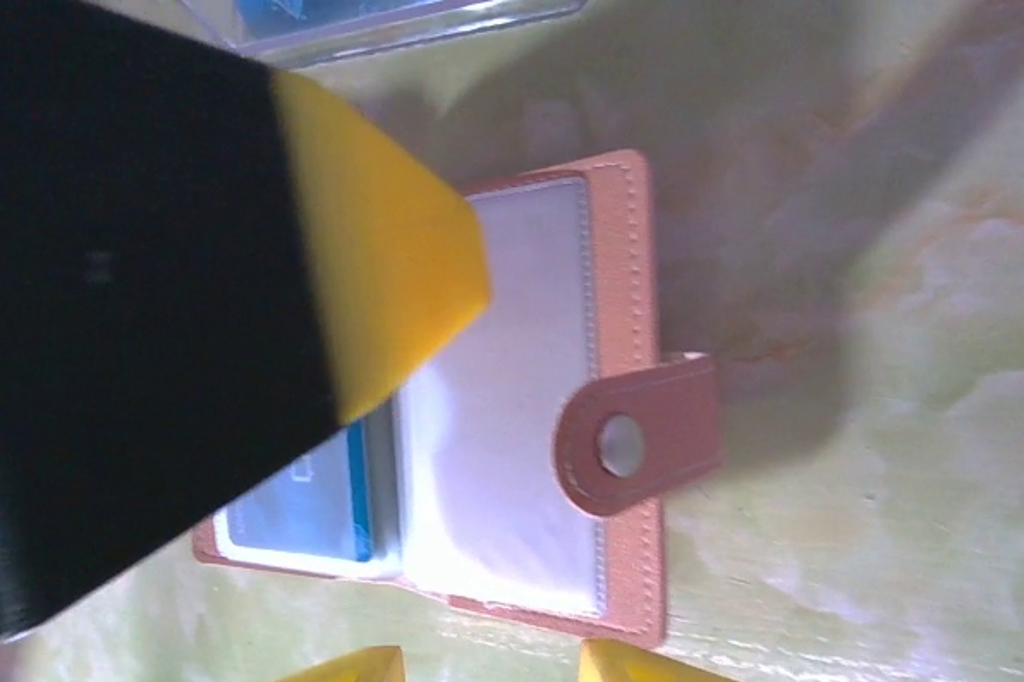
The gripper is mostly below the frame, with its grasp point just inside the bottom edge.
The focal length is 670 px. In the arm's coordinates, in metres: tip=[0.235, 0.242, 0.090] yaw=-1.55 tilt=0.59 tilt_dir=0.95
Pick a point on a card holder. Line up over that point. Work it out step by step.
Card holder: at (502, 407)
Going straight down, the gripper lands at: (625, 549)
Gap right in the picture ≈ -0.028 m
Gap up in the picture ≈ 0.032 m
Picture right, in the arm's axes = (cos(yaw), sin(yaw)) = (cos(-1.55), sin(-1.55)) = (0.021, -1.000)
Picture up, in the arm's axes = (-sin(yaw), cos(yaw)) = (1.000, 0.021)
Move = gap right × picture right + gap up × picture up = -0.028 × (0.021, -1.000) + 0.032 × (1.000, 0.021) = (0.031, 0.029) m
New position = tip + move = (0.235, 0.242) + (0.031, 0.029) = (0.266, 0.271) m
Length of the move = √(0.031² + 0.029²) = 0.042 m
Lined up before the move (within 0.02 m)? 0.042 ≥ 0.02, so no
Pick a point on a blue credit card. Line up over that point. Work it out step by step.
Blue credit card: at (311, 511)
Going straight down, the gripper lands at: (625, 549)
Gap right in the picture ≈ -0.088 m
Gap up in the picture ≈ 0.002 m
Picture right, in the arm's axes = (cos(yaw), sin(yaw)) = (cos(-1.55), sin(-1.55)) = (0.021, -1.000)
Picture up, in the arm's axes = (-sin(yaw), cos(yaw)) = (1.000, 0.021)
Move = gap right × picture right + gap up × picture up = -0.088 × (0.021, -1.000) + 0.002 × (1.000, 0.021) = (0.000, 0.088) m
New position = tip + move = (0.235, 0.242) + (0.000, 0.088) = (0.235, 0.330) m
Length of the move = √(0.000² + 0.088²) = 0.088 m
Lined up before the move (within 0.02 m)? 0.088 ≥ 0.02, so no
